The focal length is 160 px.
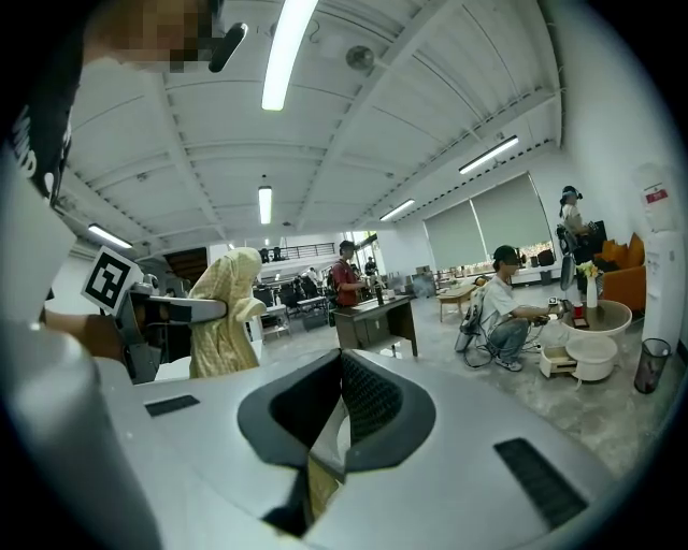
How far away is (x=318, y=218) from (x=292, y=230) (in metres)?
0.743

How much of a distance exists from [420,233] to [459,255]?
1.302m

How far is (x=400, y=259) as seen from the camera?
505.2 centimetres

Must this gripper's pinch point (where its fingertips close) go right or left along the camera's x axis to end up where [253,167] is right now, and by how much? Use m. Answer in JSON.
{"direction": "left", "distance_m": 1.264}

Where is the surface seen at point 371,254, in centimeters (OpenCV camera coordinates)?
(85.2, -59.0, 500.5)

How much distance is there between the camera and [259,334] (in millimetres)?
3467

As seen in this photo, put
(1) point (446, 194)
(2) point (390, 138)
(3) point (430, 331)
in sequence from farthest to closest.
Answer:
(1) point (446, 194) > (3) point (430, 331) > (2) point (390, 138)

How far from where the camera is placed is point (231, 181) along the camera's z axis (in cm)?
197.1

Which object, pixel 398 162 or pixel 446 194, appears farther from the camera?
pixel 446 194

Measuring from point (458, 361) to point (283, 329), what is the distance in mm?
3458

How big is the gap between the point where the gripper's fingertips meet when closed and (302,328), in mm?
4375

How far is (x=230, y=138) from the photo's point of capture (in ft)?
4.215

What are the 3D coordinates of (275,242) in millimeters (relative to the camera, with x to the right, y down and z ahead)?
(-2026, -909, 4553)

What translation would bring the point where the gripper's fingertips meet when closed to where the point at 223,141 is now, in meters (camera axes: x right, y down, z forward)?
(-1.374, -1.558, 1.175)

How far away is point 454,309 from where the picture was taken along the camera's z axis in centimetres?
283.9

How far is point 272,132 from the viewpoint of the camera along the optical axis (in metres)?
1.423

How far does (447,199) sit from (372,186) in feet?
7.913

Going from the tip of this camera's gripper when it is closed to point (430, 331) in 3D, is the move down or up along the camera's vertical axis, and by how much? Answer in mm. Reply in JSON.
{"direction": "down", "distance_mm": 853}

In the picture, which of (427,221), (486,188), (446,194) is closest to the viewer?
(486,188)

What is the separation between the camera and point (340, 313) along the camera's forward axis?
1638mm

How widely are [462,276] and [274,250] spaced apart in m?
5.433

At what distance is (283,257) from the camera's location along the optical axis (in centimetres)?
451.8

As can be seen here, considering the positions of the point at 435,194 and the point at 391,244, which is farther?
the point at 391,244

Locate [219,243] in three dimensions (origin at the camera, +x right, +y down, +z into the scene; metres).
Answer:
(-3.054, -0.728, 3.389)

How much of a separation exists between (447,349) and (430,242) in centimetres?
393.5

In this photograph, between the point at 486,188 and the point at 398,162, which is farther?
the point at 486,188

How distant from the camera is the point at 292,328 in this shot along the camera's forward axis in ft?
14.095
